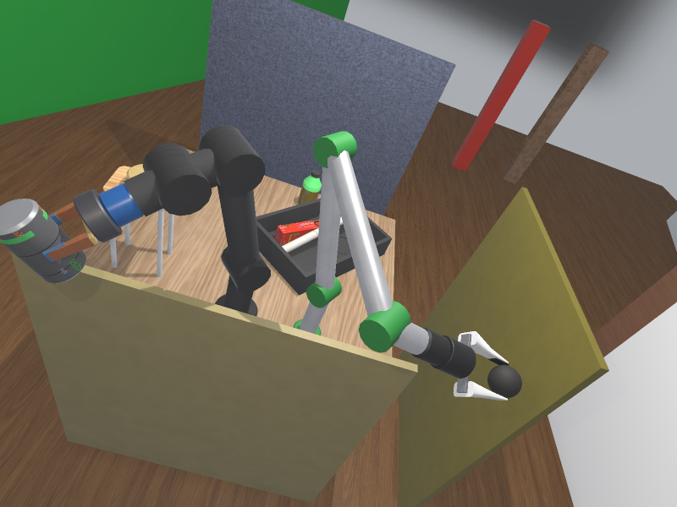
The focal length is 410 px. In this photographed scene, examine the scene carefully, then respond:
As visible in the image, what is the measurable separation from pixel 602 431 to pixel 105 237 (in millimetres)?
2057

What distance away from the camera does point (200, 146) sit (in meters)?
0.67

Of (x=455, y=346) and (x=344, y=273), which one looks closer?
(x=455, y=346)

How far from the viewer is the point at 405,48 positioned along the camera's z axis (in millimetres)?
1433

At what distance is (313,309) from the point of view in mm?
931

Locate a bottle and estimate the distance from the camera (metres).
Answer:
[310, 188], 1.354 metres

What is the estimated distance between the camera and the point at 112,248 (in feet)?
3.17

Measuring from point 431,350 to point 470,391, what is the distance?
104 millimetres

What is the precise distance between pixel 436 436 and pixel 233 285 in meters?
0.99

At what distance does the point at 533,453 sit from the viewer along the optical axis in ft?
6.33

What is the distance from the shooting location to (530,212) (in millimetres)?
1316

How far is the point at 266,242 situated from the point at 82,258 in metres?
0.57

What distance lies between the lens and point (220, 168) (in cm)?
62.9

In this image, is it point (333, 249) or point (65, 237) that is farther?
point (333, 249)

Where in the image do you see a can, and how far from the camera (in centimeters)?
(36,238), 55.1 centimeters

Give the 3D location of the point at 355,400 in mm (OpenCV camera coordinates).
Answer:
(43, 366, 1008)

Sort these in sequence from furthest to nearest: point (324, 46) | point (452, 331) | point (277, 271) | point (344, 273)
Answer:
1. point (452, 331)
2. point (324, 46)
3. point (344, 273)
4. point (277, 271)

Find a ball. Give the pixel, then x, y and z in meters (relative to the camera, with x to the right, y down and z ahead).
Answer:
(504, 380), at (0.284, 0.218, 0.696)

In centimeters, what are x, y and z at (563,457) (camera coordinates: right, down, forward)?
(106.7, 97.1, 193.3)

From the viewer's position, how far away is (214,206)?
4.240 ft
